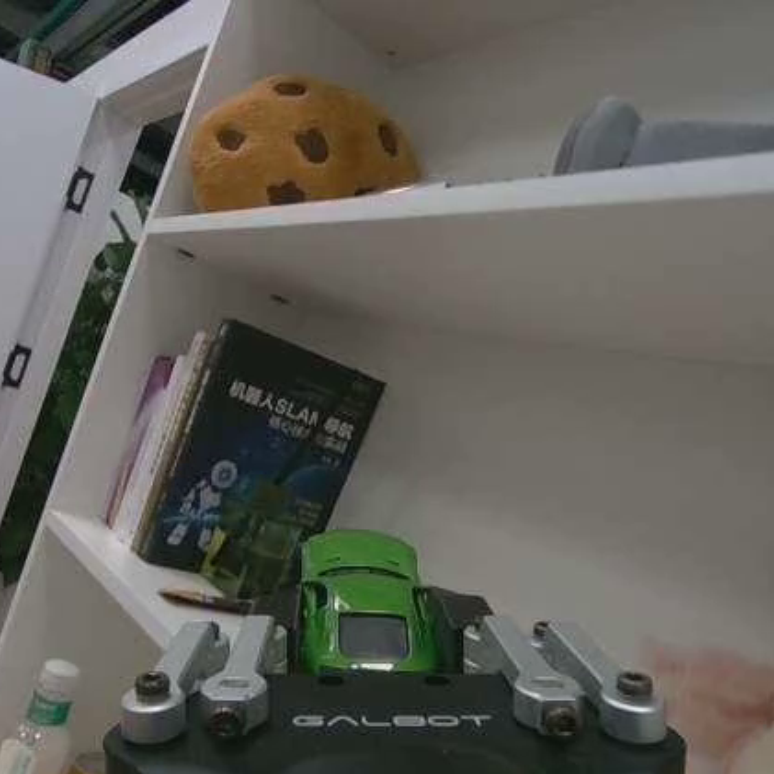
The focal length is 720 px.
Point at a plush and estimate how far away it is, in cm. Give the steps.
Position in the image: (296, 138)
Opposite edges: (190, 150), (397, 126)
Size in pixels = sqrt((397 - 190)^2 + (150 - 126)^2) = 208 px
Real size: about 23.6 cm
Depth = focal length * real size / size in pixels = 720 * 23.6 / 208 = 81.7 cm
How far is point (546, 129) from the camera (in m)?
0.713
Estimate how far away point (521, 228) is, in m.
0.405
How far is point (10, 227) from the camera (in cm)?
204.4
